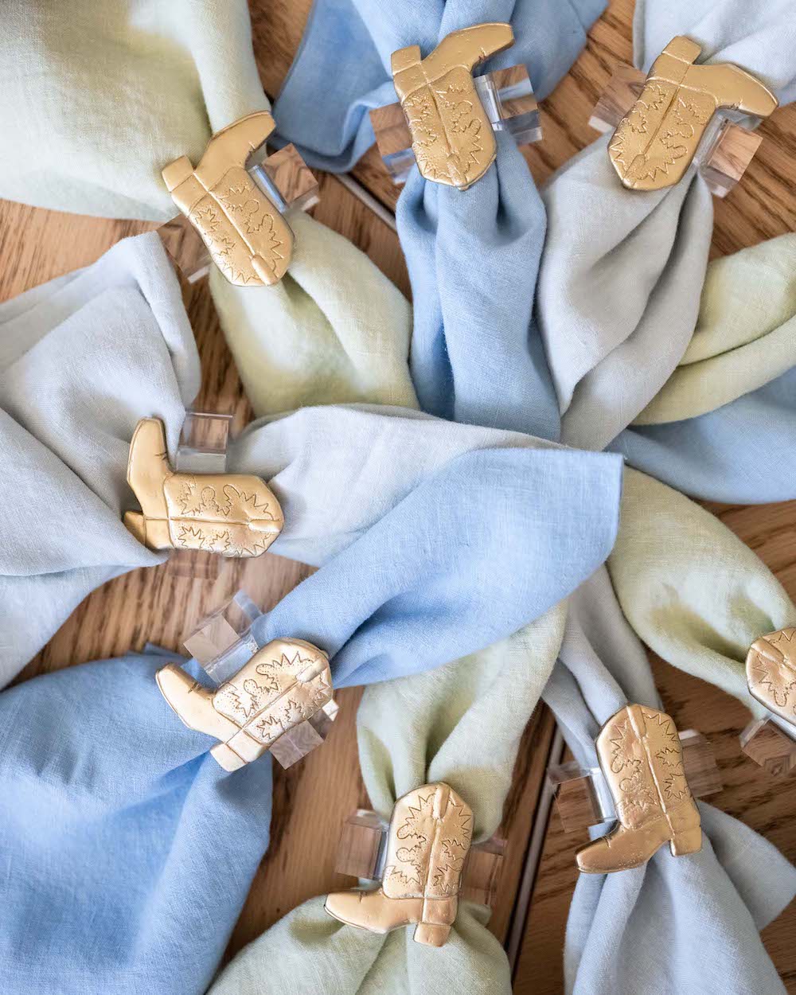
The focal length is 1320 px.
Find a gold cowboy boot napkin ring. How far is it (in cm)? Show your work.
Position in the image: (680, 120)
Edges: (593, 126), (776, 107)
Apparent span = sqrt((776 - 593)^2 + (126 - 107)^2) = 184 px
Actual span: about 5.7 cm
Depth = focal length * actual span / apparent span = 1320 * 5.7 / 184 = 40.9 cm
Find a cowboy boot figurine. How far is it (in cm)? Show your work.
Position in the image: (234, 206)
Edges: (214, 134), (258, 286)
Apparent span = sqrt((258 - 214)^2 + (286 - 134)^2) = 158 px
Actual span: about 4.8 cm
Depth = focal length * actual span / apparent span = 1320 * 4.8 / 158 = 40.1 cm
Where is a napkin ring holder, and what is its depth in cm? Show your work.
Position in the image: (253, 691)
Edges: (185, 645), (325, 739)
Apparent span = sqrt((325 - 185)^2 + (739 - 645)^2) = 169 px
Actual span: about 5.0 cm
Depth = focal length * actual span / apparent span = 1320 * 5.0 / 169 = 39.1 cm
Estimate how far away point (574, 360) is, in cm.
39.4
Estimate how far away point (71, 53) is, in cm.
40.6
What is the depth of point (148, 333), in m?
0.401
